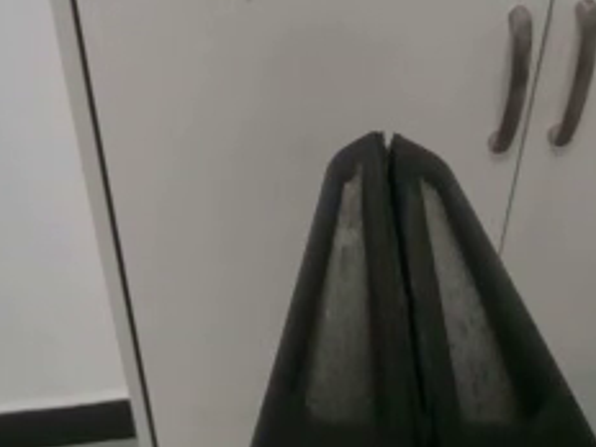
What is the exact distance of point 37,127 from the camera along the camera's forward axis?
0.586 m

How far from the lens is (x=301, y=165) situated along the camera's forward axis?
36.6cm

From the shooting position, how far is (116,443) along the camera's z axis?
31.75 inches

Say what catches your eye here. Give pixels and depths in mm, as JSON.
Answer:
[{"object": "white cabinet", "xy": [348, 62], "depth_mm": 336}]

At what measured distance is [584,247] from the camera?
17.20 inches

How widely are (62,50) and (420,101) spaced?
0.146 meters

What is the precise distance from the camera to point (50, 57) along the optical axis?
0.554 meters

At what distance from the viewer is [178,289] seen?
1.309 ft

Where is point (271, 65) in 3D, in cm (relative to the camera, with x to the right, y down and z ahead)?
(-1.1, -6.2, 33.0)

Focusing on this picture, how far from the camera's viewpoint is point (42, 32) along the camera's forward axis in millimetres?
541

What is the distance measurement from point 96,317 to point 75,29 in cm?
44.5

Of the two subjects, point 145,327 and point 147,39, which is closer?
point 147,39

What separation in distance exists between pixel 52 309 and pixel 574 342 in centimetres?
41.8

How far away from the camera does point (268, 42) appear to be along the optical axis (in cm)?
32.3

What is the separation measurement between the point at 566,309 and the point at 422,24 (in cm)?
21.2

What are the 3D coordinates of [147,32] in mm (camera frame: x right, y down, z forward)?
(-55, -70, 309)

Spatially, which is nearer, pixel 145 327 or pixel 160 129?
pixel 160 129
